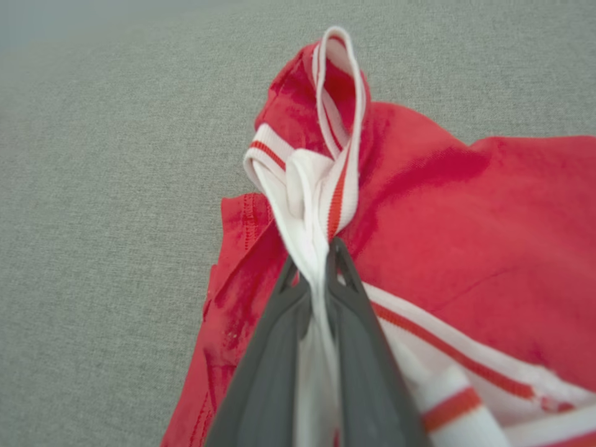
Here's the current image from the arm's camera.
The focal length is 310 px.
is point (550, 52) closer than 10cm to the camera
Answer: no
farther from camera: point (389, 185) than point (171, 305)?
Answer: no
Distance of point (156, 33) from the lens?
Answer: 32cm
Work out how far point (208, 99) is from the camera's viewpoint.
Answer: 24cm
